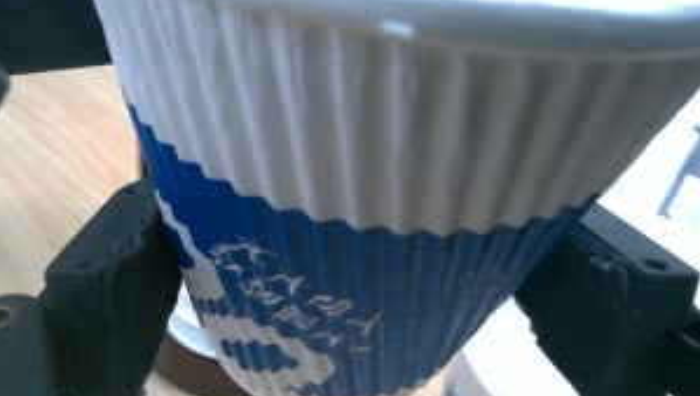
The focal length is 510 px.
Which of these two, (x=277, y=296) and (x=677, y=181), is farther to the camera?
(x=677, y=181)

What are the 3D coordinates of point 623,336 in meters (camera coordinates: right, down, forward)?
(0.037, 0.019, 0.073)

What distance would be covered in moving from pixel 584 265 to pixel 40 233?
0.322 m

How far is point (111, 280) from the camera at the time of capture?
62 mm

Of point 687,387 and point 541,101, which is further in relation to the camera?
point 687,387

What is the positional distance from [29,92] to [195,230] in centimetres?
52.1

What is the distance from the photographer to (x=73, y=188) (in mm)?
352

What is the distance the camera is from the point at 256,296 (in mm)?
64

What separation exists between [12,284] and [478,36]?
1.006ft

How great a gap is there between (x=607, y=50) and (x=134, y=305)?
0.063 metres

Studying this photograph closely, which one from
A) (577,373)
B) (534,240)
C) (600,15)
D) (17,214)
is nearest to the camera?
(600,15)

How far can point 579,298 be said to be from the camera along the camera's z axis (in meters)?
0.081

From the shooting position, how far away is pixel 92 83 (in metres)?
0.519

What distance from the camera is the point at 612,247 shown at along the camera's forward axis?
3.00 inches

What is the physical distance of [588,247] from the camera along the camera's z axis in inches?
3.15

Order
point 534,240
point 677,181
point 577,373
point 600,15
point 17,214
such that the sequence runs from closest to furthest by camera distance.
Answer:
1. point 600,15
2. point 534,240
3. point 577,373
4. point 17,214
5. point 677,181

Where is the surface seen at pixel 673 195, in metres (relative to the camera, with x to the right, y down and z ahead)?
(0.995, -0.010, 1.679)

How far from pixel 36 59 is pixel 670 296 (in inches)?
55.04

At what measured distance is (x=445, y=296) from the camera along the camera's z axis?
6.3 centimetres

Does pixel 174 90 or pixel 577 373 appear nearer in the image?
pixel 174 90

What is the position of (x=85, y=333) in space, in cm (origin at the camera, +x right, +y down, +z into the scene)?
(-3.4, 1.7, 6.3)

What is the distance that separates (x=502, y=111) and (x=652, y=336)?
0.049 m

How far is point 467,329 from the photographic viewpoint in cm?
7.4
